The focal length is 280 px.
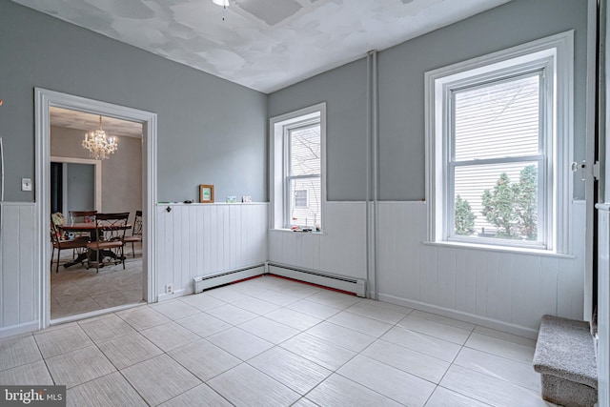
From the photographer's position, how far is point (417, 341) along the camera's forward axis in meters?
2.36

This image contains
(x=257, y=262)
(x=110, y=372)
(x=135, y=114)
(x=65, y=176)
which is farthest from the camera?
(x=65, y=176)

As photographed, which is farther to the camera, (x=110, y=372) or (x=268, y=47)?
(x=268, y=47)

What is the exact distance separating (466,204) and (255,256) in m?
3.04

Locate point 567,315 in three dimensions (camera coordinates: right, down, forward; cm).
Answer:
(210, 89, 224)

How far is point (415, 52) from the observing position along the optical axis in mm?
3062

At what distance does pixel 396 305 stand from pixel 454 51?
2.74 meters

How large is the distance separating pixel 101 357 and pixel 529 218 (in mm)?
3760

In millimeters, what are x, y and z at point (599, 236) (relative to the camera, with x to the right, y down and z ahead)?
(1334, 151, 1267)

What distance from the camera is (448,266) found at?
9.30 ft

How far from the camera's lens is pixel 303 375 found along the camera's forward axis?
1.92 metres

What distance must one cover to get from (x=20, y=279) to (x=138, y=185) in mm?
5820

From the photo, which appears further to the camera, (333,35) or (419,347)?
(333,35)

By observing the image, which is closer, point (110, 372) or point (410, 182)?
point (110, 372)

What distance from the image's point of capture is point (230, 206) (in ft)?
13.4

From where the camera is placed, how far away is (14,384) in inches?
71.3

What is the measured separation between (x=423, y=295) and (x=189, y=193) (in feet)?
10.1

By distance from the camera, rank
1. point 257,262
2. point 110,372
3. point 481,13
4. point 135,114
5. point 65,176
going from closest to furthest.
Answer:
1. point 110,372
2. point 481,13
3. point 135,114
4. point 257,262
5. point 65,176

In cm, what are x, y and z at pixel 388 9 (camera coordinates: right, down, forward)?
(77, -179, 258)

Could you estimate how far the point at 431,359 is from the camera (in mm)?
2084

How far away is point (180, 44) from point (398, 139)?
8.77 ft

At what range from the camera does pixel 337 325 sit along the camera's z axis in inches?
106

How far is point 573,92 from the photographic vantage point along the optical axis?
2.20 meters
